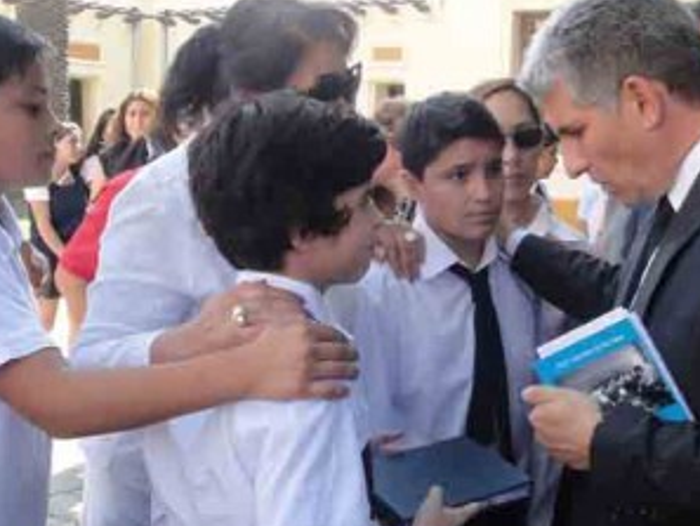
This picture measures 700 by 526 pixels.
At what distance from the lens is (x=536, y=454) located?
7.94ft

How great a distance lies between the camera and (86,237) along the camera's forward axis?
2816 mm

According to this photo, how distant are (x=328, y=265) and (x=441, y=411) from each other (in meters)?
0.78

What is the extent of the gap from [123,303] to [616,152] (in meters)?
0.95

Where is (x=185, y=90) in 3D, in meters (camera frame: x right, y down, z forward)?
(-0.34, -0.36, 2.30)

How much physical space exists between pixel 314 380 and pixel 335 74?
851 mm

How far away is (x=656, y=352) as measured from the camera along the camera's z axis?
1.47 m

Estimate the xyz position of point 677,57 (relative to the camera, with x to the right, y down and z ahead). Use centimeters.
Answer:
(49, -31, 155)

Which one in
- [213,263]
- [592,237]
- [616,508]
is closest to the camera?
[616,508]

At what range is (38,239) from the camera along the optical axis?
8611 mm

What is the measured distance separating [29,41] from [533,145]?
1.60m

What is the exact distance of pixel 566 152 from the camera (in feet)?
5.61

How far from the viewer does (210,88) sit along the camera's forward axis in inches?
89.6

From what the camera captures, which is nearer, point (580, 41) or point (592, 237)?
point (580, 41)

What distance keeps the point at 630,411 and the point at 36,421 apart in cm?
90

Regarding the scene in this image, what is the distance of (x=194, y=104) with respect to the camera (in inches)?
91.1

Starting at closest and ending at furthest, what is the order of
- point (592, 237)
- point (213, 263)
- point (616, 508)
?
point (616, 508) → point (213, 263) → point (592, 237)

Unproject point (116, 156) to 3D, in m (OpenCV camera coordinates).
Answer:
(-1.61, -0.74, 7.70)

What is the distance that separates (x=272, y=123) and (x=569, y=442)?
64 centimetres

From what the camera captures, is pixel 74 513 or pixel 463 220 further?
pixel 74 513

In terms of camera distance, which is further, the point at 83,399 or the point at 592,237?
the point at 592,237

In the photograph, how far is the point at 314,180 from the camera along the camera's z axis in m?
1.62

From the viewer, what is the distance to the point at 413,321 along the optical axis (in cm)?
236
